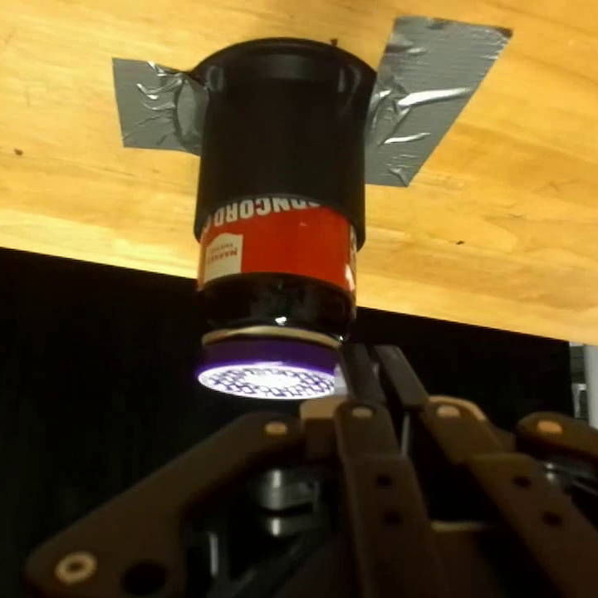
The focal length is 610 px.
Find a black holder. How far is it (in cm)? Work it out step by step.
Position in the image: (289, 88)
Edge pixels: (202, 135), (364, 145)
Apparent size = √((364 - 202)² + (145 - 135)²) = 162 px
Physical size ≈ 7.6 cm
Depth = focal length · physical size / apparent size = 610 · 7.6 / 162 = 28.6 cm
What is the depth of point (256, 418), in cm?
12.2
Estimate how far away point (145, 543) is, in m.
0.089
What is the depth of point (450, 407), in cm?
13.0
